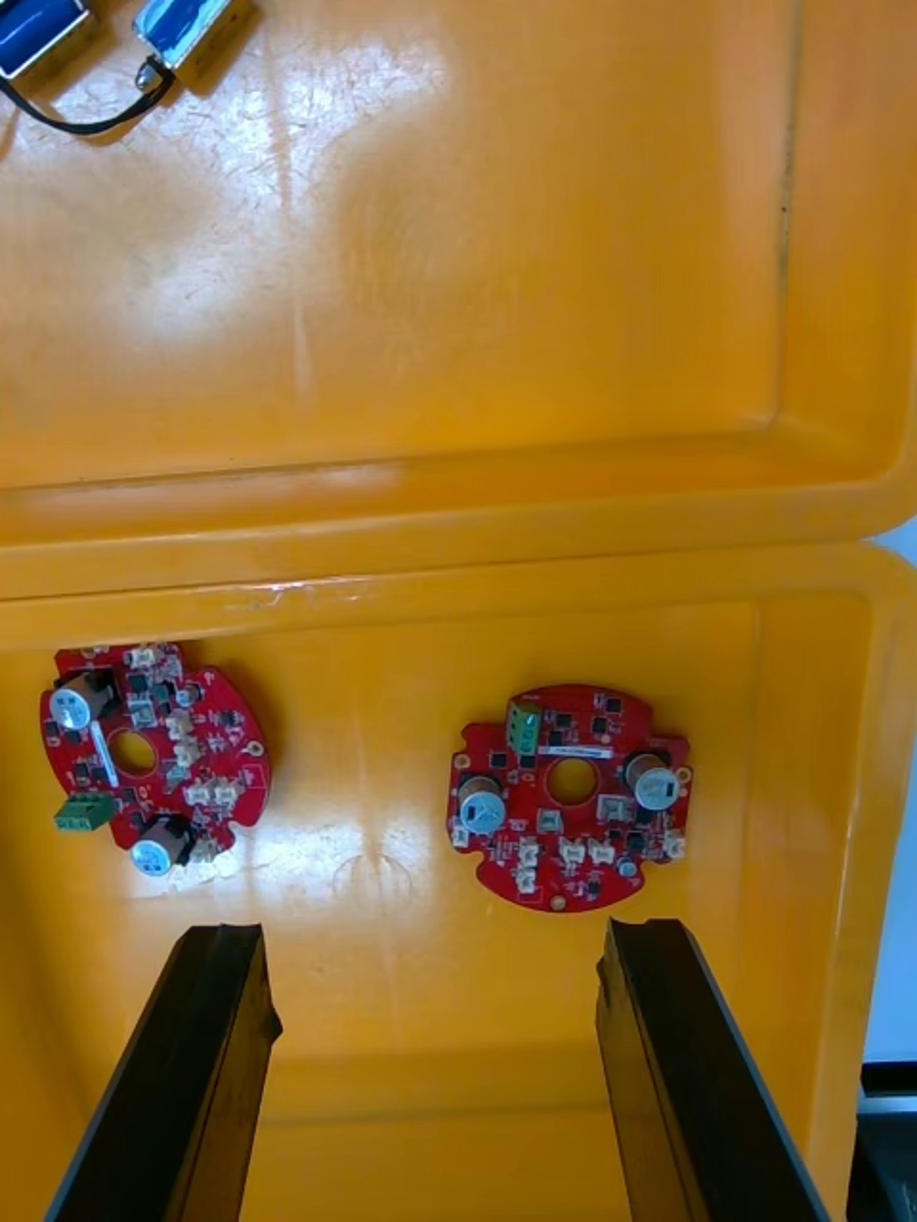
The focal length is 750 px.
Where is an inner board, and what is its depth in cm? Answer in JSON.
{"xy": [566, 799], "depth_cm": 28.6}
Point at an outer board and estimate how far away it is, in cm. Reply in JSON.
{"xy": [153, 758], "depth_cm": 28.2}
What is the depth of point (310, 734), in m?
0.284
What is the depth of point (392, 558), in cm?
19.6
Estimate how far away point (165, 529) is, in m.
0.198
